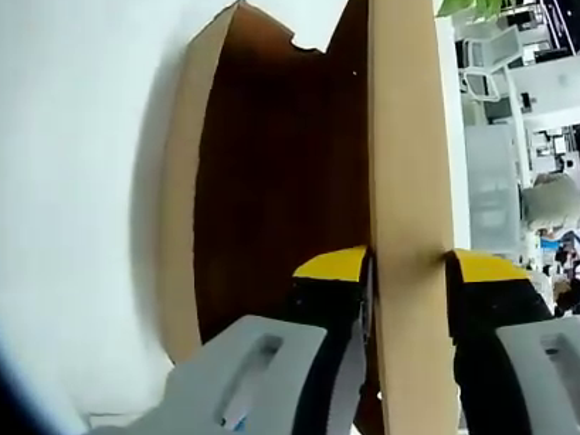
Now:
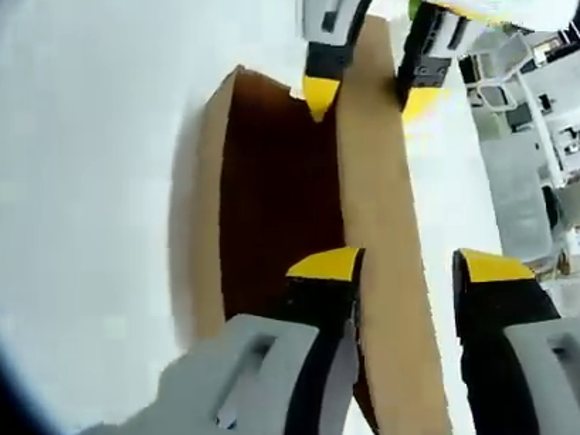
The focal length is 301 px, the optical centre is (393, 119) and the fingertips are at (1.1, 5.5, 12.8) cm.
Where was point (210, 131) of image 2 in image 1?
[196, 70]
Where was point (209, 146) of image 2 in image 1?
[191, 90]
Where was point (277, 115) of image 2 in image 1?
[273, 64]
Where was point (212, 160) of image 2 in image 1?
[192, 109]
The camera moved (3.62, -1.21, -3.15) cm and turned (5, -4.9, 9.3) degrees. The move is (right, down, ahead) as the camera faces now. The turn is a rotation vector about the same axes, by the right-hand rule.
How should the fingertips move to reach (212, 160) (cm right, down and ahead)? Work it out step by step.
In image 1: (192, 109)
Lens distortion: too large to triangulate
Depth ≈ 22.7 cm
Right of the camera ≈ -15.8 cm
Down from the camera ≈ 3.6 cm
From the fingertips = (right, down, depth) - fingertips = (-15.8, 3.6, 22.7) - (1.1, 5.5, 12.8) = (-16.9, -1.9, 9.9) cm
If I closed now, would that point be between the fingertips? no
